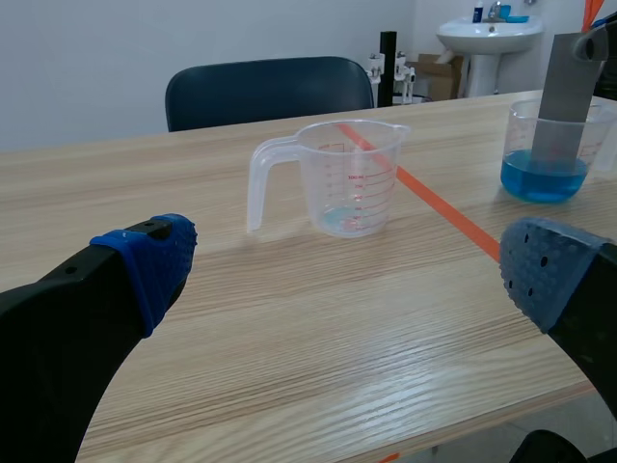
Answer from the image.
(1) In this picture, how far from the camera is the spot at (258, 423)?
Solution: 0.198 metres.
(2) Can you estimate how far the spot at (12, 231) is from the spot at (48, 32)?
Solution: 1.664 metres.
(3) quick q: the spot at (415, 366) under 0.5 metres from the cam?
Solution: Yes.
(4) Need the closer of the spot at (241, 100) and the spot at (12, 231) to the camera.
Solution: The spot at (12, 231).
(5) How far does the camera sit from the spot at (48, 32)?
Solution: 1.566 metres.
(6) What's the depth of the spot at (436, 70) in this frame?
Solution: 2.523 metres.
